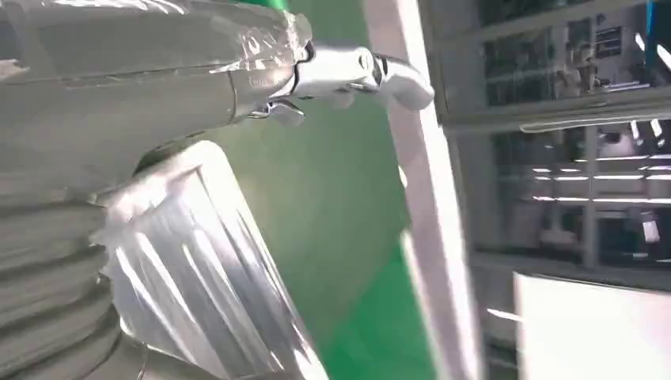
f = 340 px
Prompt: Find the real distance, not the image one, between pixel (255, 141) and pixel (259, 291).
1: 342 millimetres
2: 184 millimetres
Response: 2: 184 millimetres

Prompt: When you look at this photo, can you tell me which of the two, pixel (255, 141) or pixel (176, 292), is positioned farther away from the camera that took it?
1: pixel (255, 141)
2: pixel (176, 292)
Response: 1: pixel (255, 141)

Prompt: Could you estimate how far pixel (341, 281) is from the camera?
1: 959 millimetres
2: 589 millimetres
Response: 2: 589 millimetres

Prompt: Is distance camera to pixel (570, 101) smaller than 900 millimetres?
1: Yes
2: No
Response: 2: No

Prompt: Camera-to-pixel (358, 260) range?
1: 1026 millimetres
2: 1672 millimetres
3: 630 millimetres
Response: 3: 630 millimetres

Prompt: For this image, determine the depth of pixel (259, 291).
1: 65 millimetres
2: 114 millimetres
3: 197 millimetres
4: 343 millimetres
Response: 4: 343 millimetres

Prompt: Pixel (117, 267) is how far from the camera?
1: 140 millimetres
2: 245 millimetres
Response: 2: 245 millimetres

